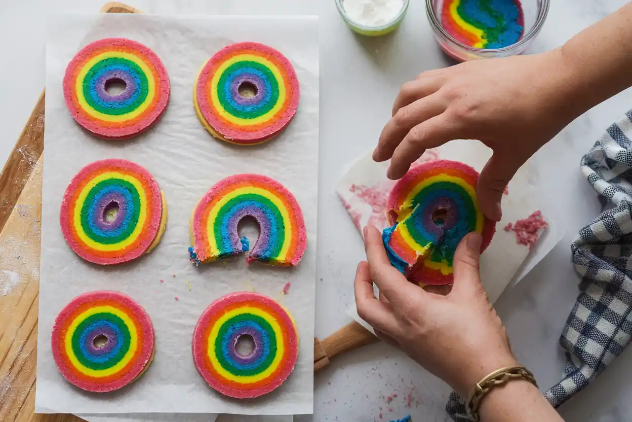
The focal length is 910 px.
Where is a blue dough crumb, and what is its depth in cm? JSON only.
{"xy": [392, 252], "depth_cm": 66.1}
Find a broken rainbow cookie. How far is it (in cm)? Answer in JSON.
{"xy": [433, 219], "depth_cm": 68.4}
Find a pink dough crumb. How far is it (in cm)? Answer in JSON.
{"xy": [527, 229], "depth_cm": 69.6}
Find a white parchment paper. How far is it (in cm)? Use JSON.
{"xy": [181, 188], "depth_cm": 70.1}
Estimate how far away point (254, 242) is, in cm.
70.0
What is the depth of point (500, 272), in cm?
69.6
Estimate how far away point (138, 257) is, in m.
0.692
